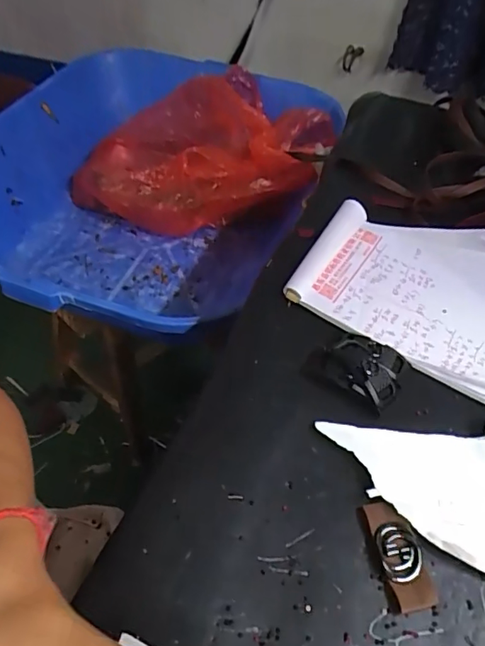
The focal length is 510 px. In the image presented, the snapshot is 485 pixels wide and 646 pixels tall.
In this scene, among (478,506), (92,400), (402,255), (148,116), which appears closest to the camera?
(478,506)

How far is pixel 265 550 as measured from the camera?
318mm

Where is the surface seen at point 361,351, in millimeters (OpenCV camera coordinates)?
(92, 22, 390)

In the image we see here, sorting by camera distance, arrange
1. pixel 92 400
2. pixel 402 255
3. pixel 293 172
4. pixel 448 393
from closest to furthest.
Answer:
pixel 448 393 → pixel 402 255 → pixel 293 172 → pixel 92 400

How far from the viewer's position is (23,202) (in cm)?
85.5

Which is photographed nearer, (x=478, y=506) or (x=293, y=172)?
(x=478, y=506)

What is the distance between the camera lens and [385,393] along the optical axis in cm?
37.9

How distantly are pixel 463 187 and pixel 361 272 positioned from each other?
0.168 m

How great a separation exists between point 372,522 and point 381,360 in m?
0.120

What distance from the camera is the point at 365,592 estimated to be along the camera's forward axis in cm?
30.7

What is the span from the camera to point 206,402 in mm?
384

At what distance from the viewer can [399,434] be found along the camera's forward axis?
0.364 m

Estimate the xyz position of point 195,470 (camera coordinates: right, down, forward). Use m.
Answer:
(-0.032, 0.101, 0.346)

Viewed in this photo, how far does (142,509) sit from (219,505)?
0.050 m

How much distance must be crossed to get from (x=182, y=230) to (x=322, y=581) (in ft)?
2.205

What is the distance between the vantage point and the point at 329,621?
297 mm

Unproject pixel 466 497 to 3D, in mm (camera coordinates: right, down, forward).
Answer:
(151, 117, 340)

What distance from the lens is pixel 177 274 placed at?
0.832 meters

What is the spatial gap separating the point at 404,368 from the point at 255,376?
0.118 m

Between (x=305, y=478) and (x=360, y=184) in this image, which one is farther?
(x=360, y=184)

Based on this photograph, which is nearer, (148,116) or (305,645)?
(305,645)

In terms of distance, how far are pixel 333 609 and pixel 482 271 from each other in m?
0.298

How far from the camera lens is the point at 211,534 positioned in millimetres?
321
